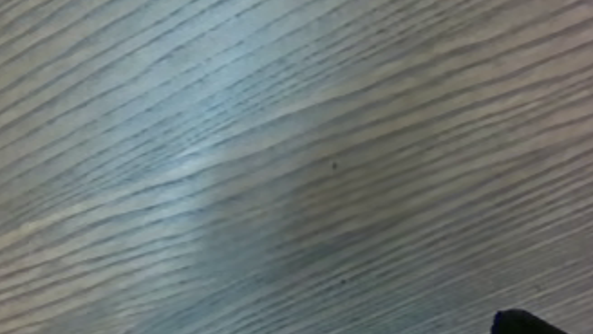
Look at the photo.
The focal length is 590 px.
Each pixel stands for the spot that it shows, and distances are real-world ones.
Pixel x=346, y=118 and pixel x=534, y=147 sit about 9.2 centimetres from each other.
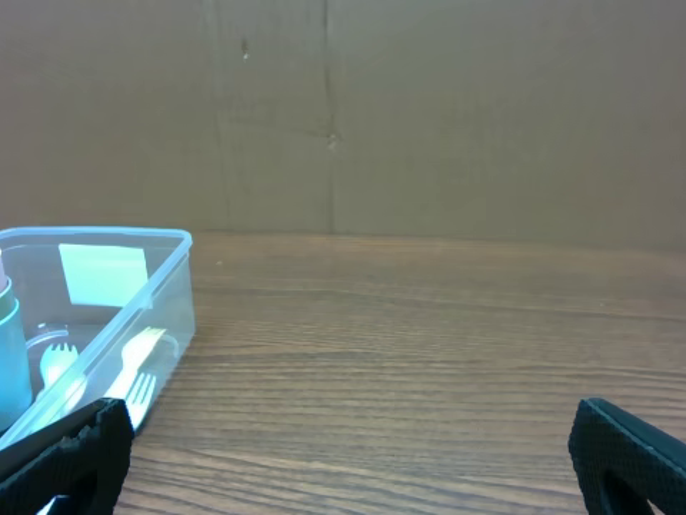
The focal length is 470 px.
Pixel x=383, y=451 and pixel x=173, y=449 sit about 14.5 centimetres from each other.
